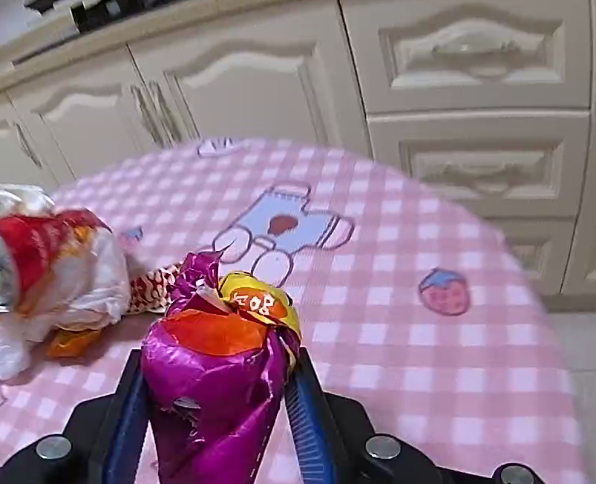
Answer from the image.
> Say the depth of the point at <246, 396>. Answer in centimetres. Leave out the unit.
10.1
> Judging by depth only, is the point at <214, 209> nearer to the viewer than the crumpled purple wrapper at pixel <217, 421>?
No.
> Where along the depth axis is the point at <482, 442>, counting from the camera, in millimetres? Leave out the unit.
162
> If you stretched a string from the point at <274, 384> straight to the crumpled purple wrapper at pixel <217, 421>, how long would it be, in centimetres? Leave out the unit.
1.6
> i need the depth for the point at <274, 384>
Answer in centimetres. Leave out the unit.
10.4
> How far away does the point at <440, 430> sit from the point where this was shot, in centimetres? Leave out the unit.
17.2
